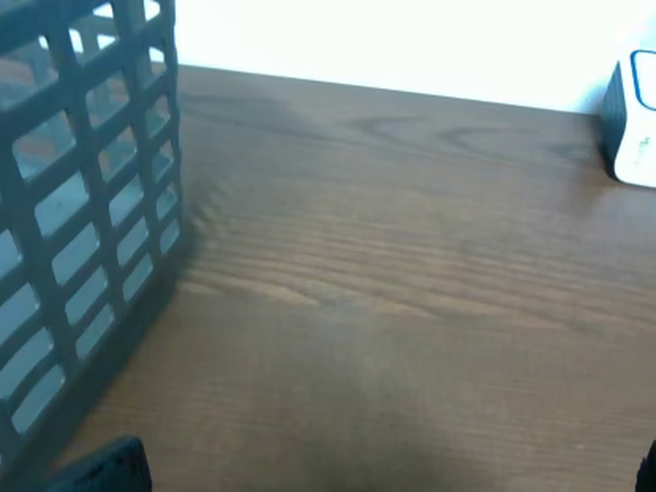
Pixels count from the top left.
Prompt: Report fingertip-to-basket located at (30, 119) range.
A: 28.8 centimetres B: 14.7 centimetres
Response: B

